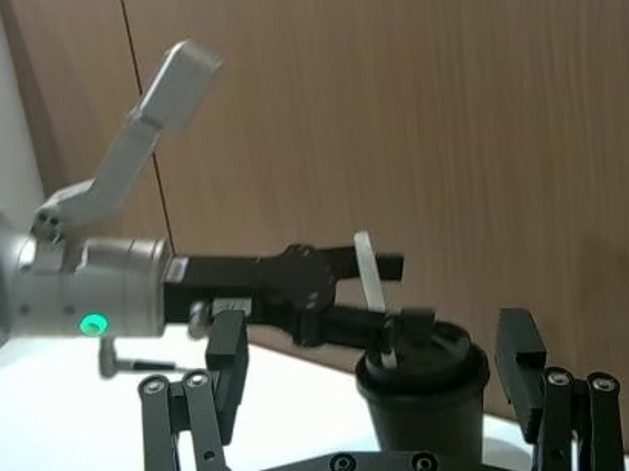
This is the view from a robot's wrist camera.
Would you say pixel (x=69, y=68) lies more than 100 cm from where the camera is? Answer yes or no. No
